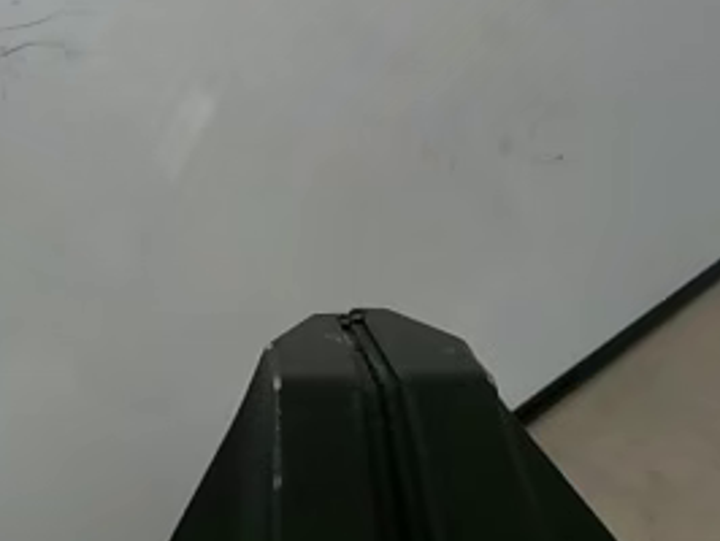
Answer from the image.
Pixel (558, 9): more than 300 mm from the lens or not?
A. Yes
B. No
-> B
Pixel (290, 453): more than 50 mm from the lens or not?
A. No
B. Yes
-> B
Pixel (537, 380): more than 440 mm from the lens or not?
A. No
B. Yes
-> A
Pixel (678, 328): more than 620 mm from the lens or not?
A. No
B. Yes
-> A
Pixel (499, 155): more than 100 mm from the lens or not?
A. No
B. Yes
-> B
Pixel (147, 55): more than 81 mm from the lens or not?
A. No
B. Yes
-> B
